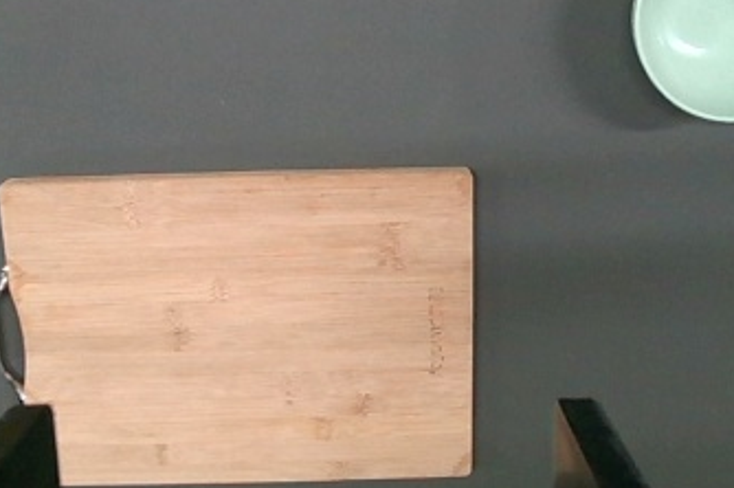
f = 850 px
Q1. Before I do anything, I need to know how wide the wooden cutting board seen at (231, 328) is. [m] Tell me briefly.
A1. Roughly 0.324 m.

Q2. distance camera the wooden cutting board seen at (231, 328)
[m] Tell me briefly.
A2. The wooden cutting board seen at (231, 328) sits about 0.612 m away.

